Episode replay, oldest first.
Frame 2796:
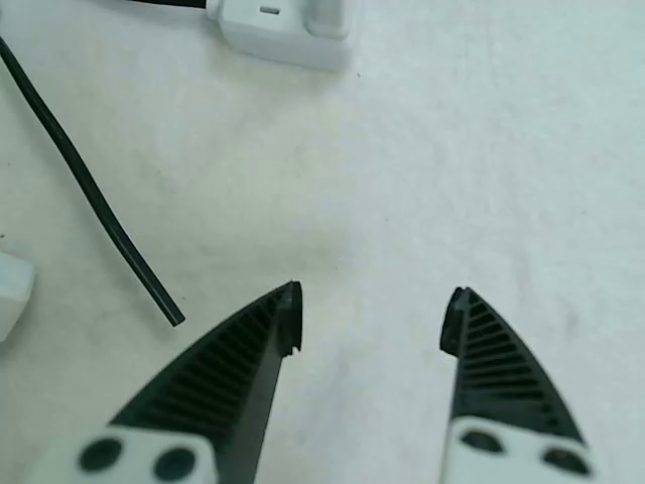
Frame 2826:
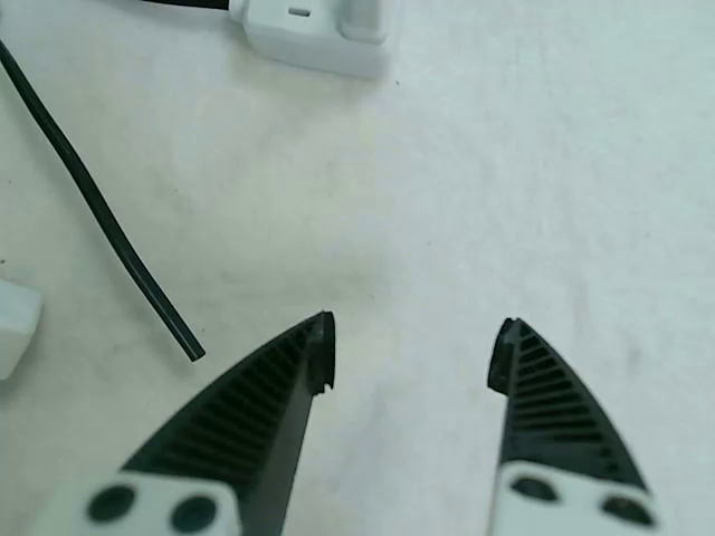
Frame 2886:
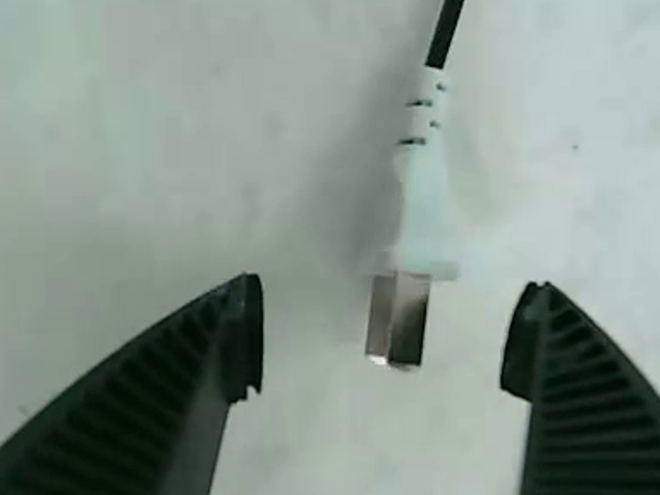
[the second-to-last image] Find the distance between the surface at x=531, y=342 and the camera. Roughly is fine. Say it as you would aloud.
Twelve centimetres.

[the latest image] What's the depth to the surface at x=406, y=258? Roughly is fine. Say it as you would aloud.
Thirteen centimetres.

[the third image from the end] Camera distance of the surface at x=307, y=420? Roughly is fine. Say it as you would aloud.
Seventeen centimetres.

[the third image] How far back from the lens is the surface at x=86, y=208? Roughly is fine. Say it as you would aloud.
Fifteen centimetres.

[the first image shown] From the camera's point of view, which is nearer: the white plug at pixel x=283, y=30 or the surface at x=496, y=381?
The surface at x=496, y=381.

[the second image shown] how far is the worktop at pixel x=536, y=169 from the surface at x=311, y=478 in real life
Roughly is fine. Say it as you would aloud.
Thirteen centimetres.

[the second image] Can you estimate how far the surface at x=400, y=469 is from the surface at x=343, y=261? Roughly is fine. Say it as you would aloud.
Seven centimetres.

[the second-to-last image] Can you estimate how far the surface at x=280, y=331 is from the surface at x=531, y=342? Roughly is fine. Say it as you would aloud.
Nine centimetres.

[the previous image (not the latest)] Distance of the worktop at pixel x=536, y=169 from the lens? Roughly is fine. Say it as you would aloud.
Eighteen centimetres.

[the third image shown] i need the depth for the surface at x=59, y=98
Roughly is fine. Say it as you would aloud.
Fifteen centimetres.

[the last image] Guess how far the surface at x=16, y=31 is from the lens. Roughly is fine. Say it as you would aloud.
Fifteen centimetres.

